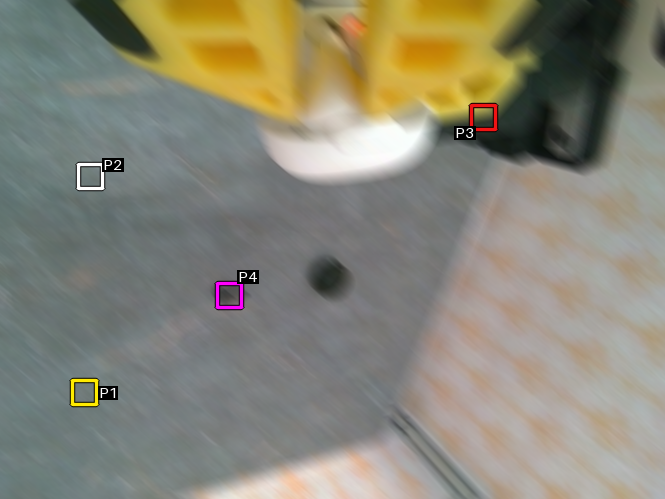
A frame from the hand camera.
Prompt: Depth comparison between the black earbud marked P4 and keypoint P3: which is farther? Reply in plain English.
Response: I think the black earbud marked P4.

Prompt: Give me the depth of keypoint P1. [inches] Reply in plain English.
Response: Roughly 17 inches from the viewpoint.

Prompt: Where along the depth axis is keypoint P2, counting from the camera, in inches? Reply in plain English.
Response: The camera is 14 inches from keypoint P2.

